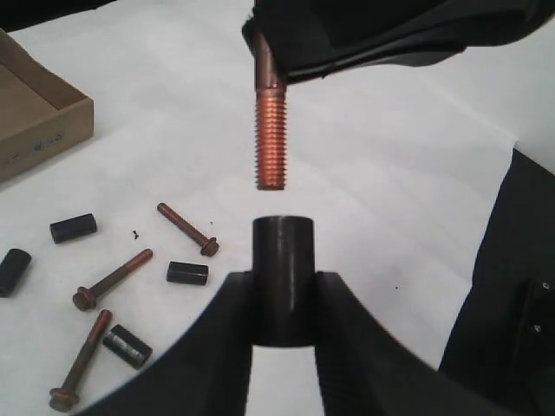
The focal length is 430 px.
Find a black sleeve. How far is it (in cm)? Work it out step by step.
Location: (284, 279)
Edge pixels: (283, 216), (283, 347)
Apparent size = 347 - 216 = 131 px
Physical size ~ 3.4 cm
Distance = focal length * physical size / apparent size = 430 * 3.4 / 131 = 11.2 cm
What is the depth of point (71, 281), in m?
0.35
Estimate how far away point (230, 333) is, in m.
0.08
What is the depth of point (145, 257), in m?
0.37
